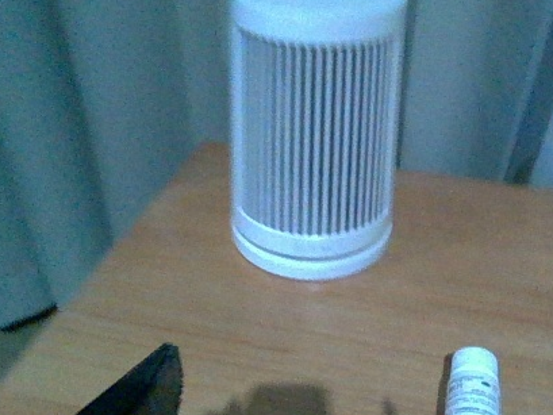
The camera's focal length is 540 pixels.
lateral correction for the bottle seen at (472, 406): right
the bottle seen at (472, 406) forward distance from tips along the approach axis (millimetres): 122
